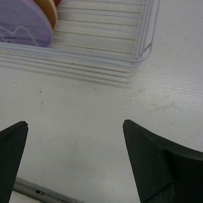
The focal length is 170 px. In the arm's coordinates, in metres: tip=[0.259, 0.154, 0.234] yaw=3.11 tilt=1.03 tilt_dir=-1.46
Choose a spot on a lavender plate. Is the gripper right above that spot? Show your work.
Lavender plate: pixel (3, 18)
Where the gripper would land: (102, 124)
Gap right in the picture ≈ -0.155 m
Gap up in the picture ≈ 0.189 m
Picture right, in the arm's axes = (cos(yaw), sin(yaw)) = (cos(3.11), sin(3.11)) = (-1.000, 0.032)
Picture up, in the arm's axes = (-sin(yaw), cos(yaw)) = (-0.032, -1.000)
Move = gap right × picture right + gap up × picture up = -0.155 × (-1.000, 0.032) + 0.189 × (-0.032, -1.000) = (0.149, -0.194) m
Goal = tip + move = (0.259, 0.154) + (0.149, -0.194) = (0.408, -0.040) m
Distance to move = √(0.149² + (-0.194)²) = 0.245 m
Lined up (within 0.02 m)? 0.245 ≥ 0.02, so no
